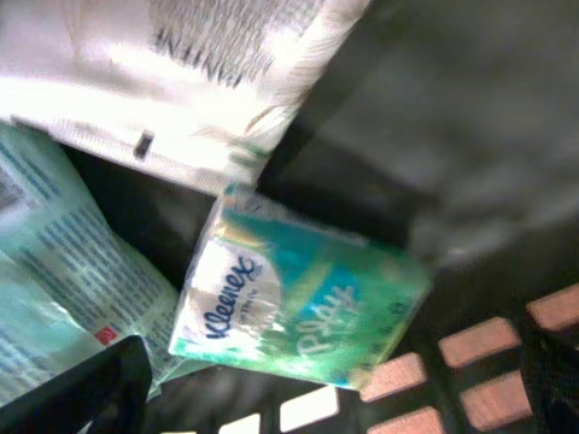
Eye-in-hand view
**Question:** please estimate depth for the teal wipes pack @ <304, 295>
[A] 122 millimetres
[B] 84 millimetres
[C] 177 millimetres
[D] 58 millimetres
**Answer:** A

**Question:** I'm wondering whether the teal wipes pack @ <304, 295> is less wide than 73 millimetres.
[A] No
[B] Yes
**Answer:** B

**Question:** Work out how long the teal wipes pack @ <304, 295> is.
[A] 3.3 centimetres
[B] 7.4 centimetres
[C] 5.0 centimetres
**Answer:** B

